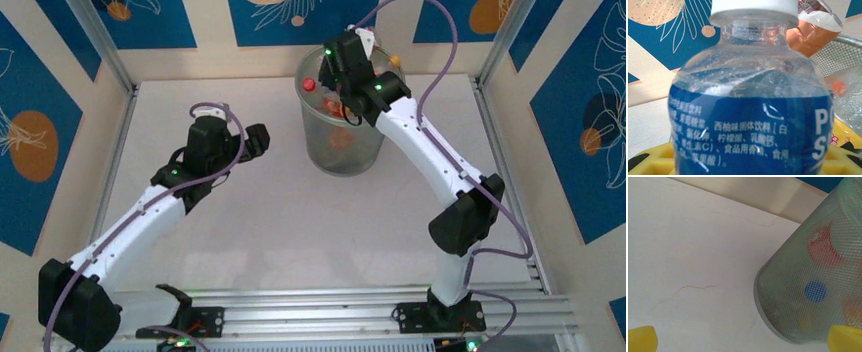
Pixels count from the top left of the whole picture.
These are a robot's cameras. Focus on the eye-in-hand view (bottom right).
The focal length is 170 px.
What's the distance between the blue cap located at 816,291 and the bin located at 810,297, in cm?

1.5 cm.

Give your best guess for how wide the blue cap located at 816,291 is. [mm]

32 mm.

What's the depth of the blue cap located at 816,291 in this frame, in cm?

24.0 cm.

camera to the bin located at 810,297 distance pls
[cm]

25.0 cm.

